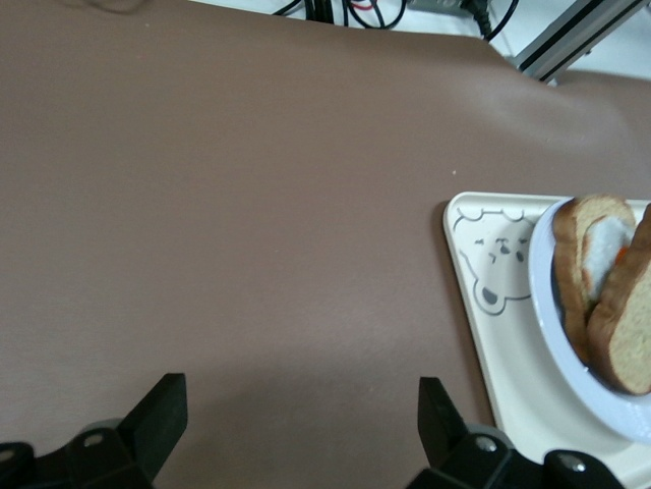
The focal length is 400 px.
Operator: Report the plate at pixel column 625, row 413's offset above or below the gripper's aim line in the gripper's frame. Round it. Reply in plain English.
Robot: The up/down move of the end effector in its own frame that lines it up with the plate at pixel column 625, row 413 is 4 inches down.
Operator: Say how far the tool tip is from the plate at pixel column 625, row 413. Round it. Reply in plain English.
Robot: 13 inches in a straight line.
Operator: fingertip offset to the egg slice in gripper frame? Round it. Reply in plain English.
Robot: 10 inches to the right, 2 inches up and 8 inches forward from the fingertips.
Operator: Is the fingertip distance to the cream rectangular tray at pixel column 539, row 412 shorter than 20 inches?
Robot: yes
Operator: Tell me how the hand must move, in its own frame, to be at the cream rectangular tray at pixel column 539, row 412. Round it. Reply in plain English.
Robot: Using the gripper's own axes, the move from the fingertips to the cream rectangular tray at pixel column 539, row 412 is 7 inches to the right, 3 inches down and 6 inches forward.
